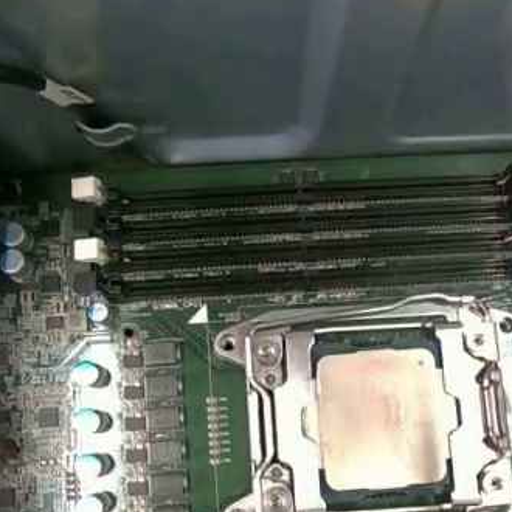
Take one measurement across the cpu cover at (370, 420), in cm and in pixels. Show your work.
Physical size ≈ 8.2 cm
Edges: (251, 426), (506, 414)
Size in pixels = √((506 - 251)² + (426 - 414)²) = 255 px
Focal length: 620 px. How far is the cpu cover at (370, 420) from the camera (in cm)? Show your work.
Distance from the camera = focal length · physical size / size in pixels = 620 · 8.2 / 255 = 19.9 cm
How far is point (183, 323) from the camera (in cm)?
20.3
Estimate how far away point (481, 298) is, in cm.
20.9
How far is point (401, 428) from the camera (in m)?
0.194
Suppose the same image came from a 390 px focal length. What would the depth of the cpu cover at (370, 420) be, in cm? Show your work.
Distance from the camera = focal length · physical size / size in pixels = 390 · 8.2 / 255 = 12.5 cm
